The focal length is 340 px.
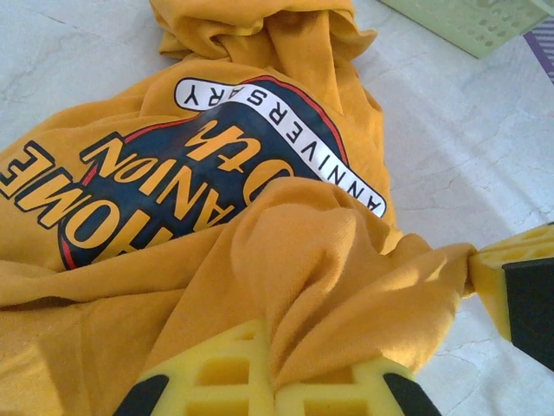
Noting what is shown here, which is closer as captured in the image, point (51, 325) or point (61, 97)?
point (51, 325)

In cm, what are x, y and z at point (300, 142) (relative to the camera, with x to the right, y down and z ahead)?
(1.7, -3.8, 19.6)

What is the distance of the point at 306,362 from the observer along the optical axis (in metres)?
0.061

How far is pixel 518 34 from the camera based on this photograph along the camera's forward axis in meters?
0.375

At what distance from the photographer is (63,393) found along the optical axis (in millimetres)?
118

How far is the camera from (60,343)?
120mm

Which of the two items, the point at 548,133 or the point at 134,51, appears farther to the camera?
the point at 548,133

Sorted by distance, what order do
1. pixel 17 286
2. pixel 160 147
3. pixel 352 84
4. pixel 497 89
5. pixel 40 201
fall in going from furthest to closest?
pixel 497 89 > pixel 352 84 > pixel 160 147 > pixel 40 201 > pixel 17 286

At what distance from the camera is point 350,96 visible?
0.767ft

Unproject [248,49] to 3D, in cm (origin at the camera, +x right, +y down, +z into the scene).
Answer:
(-1.6, -10.4, 22.0)

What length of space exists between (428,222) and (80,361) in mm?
274

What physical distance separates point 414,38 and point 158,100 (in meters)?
0.320

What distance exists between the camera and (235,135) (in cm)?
17.2

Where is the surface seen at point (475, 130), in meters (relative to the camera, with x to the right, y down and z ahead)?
(0.223, -0.086, 0.369)

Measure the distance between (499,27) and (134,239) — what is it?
17.25 inches

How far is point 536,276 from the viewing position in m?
0.122

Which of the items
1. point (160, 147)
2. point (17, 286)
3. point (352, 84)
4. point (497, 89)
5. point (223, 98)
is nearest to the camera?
point (17, 286)

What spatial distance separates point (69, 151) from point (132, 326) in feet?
0.288

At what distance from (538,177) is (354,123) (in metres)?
0.297

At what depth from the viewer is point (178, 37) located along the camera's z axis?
0.212m

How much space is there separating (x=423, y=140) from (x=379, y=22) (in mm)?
141

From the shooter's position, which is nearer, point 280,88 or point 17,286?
point 17,286

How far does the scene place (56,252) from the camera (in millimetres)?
135
